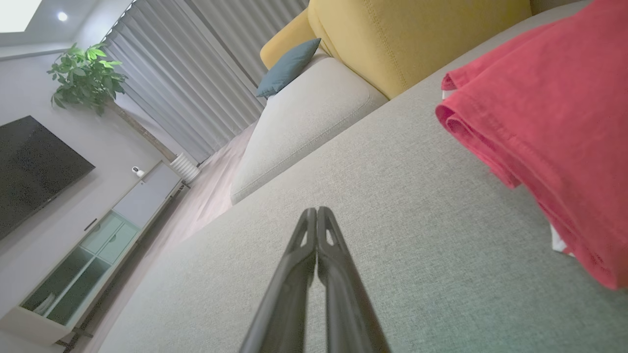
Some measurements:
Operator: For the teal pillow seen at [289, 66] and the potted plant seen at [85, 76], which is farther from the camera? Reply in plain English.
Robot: Of the teal pillow seen at [289, 66] and the potted plant seen at [85, 76], the more distant from the viewpoint is the potted plant.
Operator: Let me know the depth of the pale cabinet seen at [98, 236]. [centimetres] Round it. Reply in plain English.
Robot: The distance from the camera to the pale cabinet seen at [98, 236] is 197 centimetres.
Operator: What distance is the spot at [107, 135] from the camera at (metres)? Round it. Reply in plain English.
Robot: Measured from the camera, the spot at [107, 135] is 2.88 metres away.
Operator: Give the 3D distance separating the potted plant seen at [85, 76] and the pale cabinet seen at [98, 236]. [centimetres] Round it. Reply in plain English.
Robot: Taking depth into account, the potted plant seen at [85, 76] and the pale cabinet seen at [98, 236] are 193 centimetres apart.
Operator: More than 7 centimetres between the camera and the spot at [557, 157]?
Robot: Yes.
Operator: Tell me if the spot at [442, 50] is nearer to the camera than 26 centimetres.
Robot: No.
